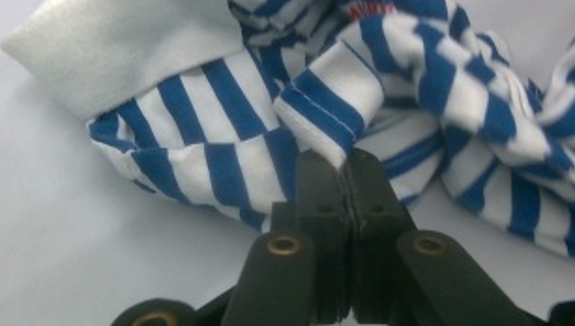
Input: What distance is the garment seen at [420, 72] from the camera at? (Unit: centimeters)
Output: Its depth is about 10.3 cm.
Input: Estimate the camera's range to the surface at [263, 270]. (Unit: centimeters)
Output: I'd say 6.5 cm.
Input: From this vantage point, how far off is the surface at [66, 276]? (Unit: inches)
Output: I'd say 4.9 in.
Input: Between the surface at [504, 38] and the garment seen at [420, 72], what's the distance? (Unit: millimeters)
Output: That's roughly 136 mm.
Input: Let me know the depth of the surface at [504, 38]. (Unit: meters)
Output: 0.207 m from the camera.
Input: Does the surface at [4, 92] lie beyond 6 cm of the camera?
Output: Yes
